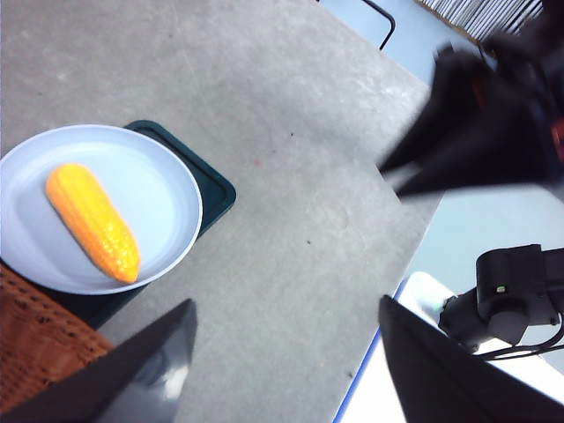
Q1. Describe the move, relative to the hand, that would put the fingertips at the basket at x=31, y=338. Write numbers in words.
A1. Left: twenty centimetres, down: thirteen centimetres, forward: fifteen centimetres.

Q2. Does reaching the corn mean moving the hand left or right?
A2. Left.

Q3. How far must the end effector move forward until its tips are level with the plate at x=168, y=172? Write numbers in words.
A3. Thirty-seven centimetres.

Q4. Is the plate left or right of the gripper, and by how much? Write numbers in words.
A4. Left: fifteen centimetres.

Q5. Tell me the gap between the fingertips and the black tray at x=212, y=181. Write numbers in words.
A5. Forty-one centimetres.

Q6. Is the corn still farther away than 50 centimetres along the line the tool tip is pointing?
A6. Nope.

